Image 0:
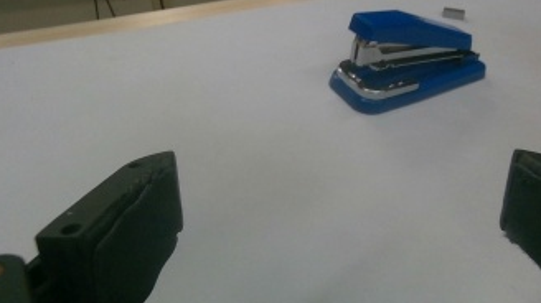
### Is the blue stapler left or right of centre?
right

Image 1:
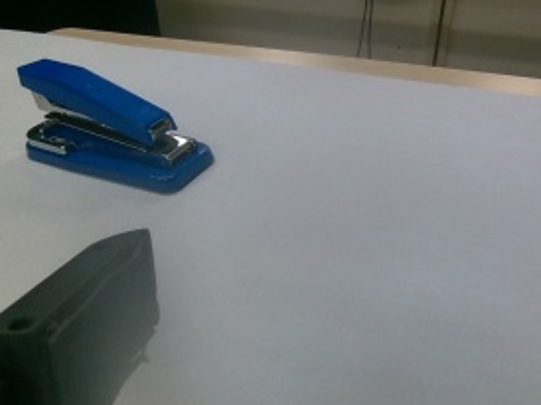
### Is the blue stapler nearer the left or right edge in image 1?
left

